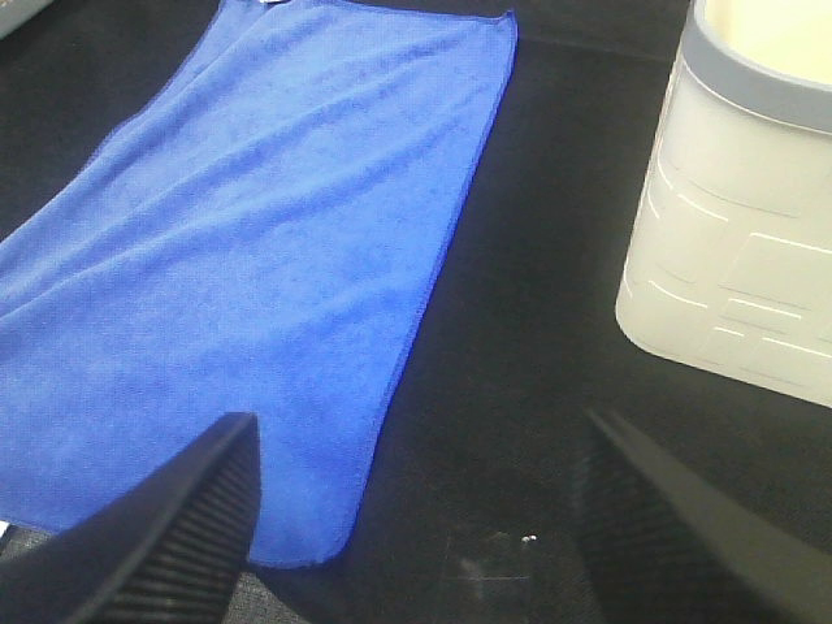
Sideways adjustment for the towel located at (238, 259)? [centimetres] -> Best guess: 11.8 centimetres left.
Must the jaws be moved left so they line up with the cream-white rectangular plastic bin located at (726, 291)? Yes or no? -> no
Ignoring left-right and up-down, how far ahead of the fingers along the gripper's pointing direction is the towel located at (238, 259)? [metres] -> The towel located at (238, 259) is 0.336 metres ahead.
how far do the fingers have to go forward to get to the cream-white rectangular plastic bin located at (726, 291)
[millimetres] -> Approx. 220 millimetres.
